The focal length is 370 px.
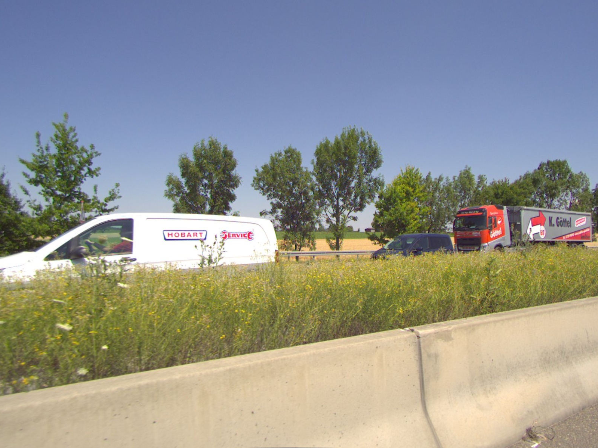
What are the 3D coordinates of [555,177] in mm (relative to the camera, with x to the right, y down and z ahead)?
(30895, -5340, 44784)

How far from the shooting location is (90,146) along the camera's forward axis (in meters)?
21.1

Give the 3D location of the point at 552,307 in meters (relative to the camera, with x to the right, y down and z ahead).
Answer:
(2.33, 0.74, 3.42)

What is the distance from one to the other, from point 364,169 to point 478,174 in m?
15.1

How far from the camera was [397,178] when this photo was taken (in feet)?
114

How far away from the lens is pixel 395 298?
10.5 feet

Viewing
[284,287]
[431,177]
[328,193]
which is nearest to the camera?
[284,287]

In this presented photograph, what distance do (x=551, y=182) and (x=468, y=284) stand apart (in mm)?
49957

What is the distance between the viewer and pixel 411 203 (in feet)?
111

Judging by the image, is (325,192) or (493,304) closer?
(493,304)

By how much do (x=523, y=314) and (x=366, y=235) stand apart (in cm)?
3199

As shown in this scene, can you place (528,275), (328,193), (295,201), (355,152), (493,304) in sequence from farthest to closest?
(328,193)
(355,152)
(295,201)
(528,275)
(493,304)

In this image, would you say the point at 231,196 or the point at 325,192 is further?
the point at 325,192

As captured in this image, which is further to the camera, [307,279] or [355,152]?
[355,152]

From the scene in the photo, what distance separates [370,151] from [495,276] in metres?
28.0

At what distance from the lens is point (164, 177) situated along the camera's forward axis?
2433cm

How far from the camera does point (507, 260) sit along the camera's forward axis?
4654 mm

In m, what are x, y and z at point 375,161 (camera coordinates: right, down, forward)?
(6.47, -5.14, 31.37)

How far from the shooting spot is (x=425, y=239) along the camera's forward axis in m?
15.9

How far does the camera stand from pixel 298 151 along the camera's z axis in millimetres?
28195

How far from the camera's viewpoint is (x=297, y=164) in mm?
28480

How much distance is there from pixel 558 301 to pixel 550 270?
1019 mm

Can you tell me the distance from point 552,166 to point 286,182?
37466mm
